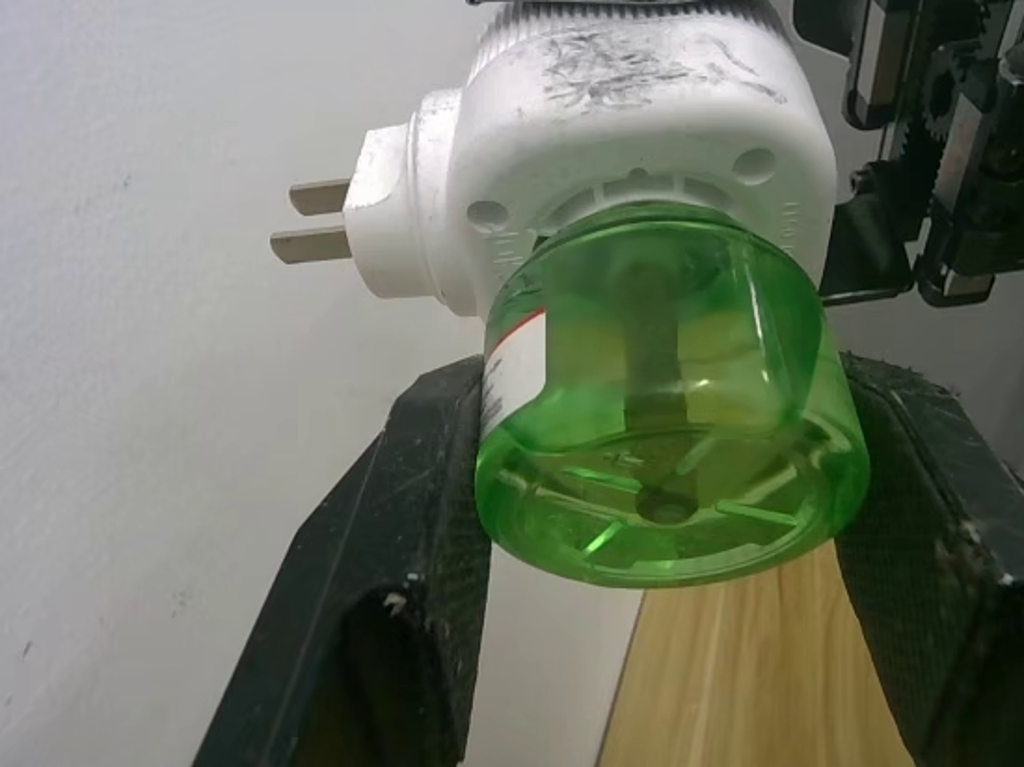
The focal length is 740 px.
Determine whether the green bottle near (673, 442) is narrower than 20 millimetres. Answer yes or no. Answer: No
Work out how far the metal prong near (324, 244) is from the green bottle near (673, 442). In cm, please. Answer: Just about 6.3 centimetres.
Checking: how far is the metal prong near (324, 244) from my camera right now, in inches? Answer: About 4.1 inches from the camera.
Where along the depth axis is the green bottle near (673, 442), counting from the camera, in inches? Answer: Estimated at 2.7 inches.
